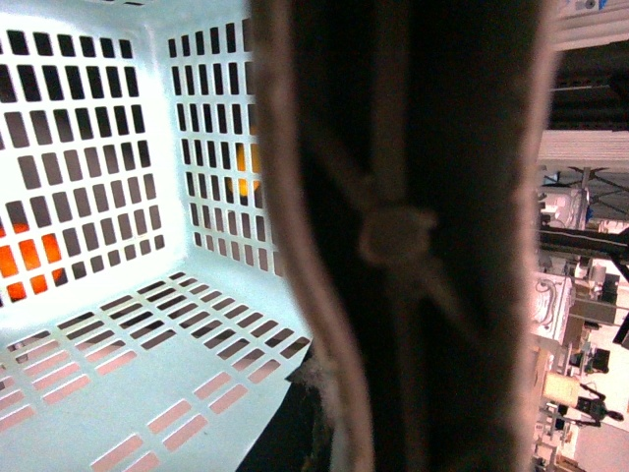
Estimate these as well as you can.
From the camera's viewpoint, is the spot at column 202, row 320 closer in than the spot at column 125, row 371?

No

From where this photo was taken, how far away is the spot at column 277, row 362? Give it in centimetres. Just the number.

24.4

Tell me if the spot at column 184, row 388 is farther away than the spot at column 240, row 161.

No

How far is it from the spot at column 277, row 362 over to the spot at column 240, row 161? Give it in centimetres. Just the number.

14.1

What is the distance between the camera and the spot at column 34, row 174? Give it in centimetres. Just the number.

25.0

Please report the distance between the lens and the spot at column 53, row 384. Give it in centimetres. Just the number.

22.7

